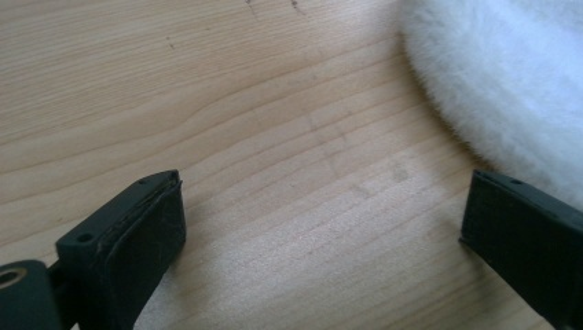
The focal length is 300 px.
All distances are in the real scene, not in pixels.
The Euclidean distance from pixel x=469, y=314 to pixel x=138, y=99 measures 14.8 cm.
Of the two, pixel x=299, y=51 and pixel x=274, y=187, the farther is pixel x=299, y=51.
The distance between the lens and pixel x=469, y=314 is 9.8 cm.
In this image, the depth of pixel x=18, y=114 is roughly 12.2 cm.
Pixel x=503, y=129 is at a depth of 11.5 cm.
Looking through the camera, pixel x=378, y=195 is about 11.5 cm away.
